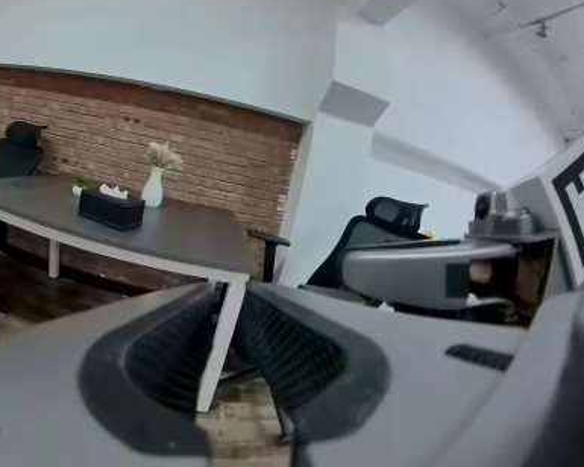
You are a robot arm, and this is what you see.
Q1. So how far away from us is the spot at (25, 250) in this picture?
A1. 38.8in

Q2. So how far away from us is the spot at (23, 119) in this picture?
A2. 28.5in

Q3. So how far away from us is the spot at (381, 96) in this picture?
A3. 47.2in

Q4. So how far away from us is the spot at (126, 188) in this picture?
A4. 45.3in

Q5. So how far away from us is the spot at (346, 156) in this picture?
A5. 54.6in

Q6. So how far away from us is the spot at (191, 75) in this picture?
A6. 39.1in

